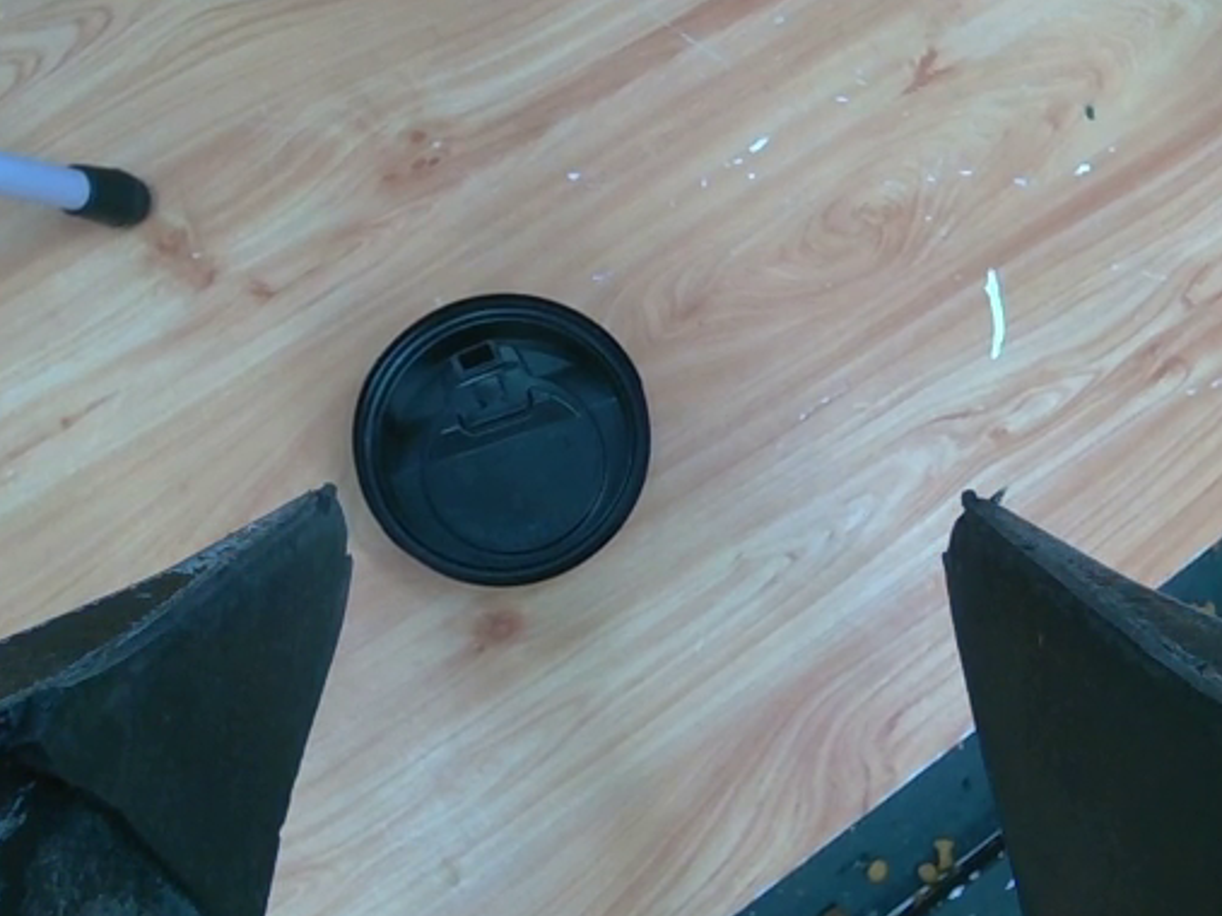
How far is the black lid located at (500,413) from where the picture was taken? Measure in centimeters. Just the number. 33.8
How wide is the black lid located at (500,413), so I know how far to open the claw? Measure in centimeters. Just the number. 9.2
